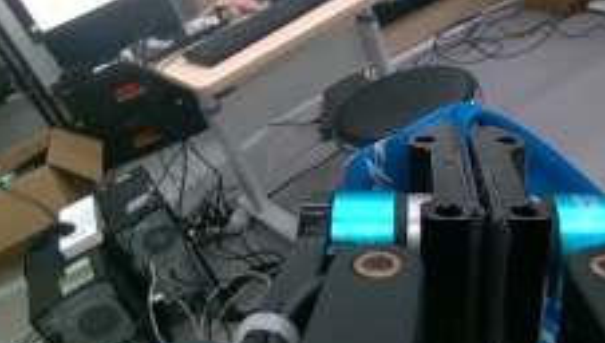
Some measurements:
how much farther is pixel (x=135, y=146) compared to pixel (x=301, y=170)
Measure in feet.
It's 1.9ft farther away.
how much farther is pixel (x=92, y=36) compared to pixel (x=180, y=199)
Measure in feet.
It's 1.4ft farther away.
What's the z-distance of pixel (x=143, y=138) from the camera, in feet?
8.9ft, roughly.
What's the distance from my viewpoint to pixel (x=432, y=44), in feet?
8.5ft or so.
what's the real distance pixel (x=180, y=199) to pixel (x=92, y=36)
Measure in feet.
Around 3.0ft, point to point.
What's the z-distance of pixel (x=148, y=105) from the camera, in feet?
That's 8.7ft.
